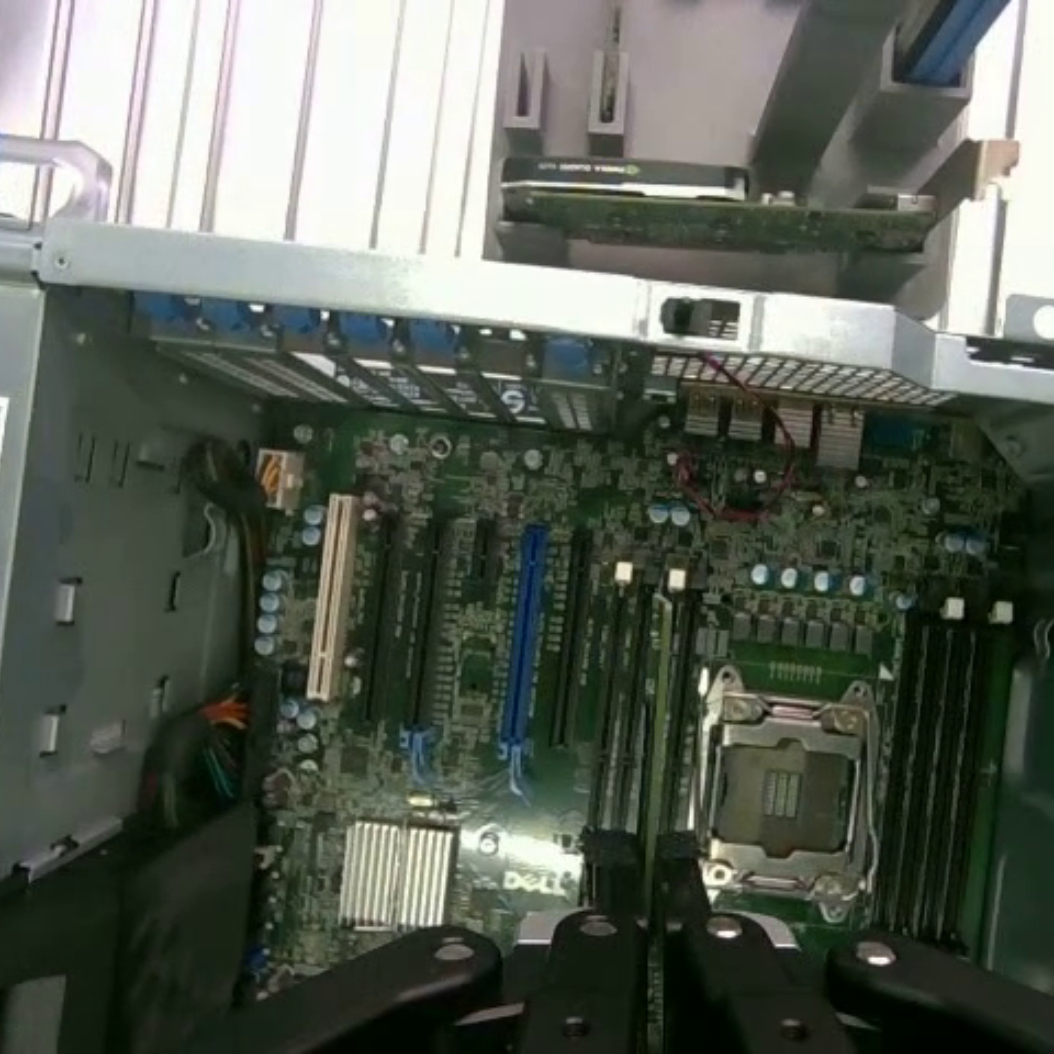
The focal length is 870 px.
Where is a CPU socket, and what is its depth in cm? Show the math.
Location: (785, 767)
Edges: (776, 892), (798, 700)
Span in the image = √((798 − 776)² + (892 − 700)²) = 193 px
True span ≈ 8.1 cm
Distance = focal length × true span ÷ span in the image = 870 × 8.1 ÷ 193 = 36.5 cm
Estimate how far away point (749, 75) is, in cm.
38.4
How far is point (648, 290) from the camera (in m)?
0.221
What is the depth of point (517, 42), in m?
0.386
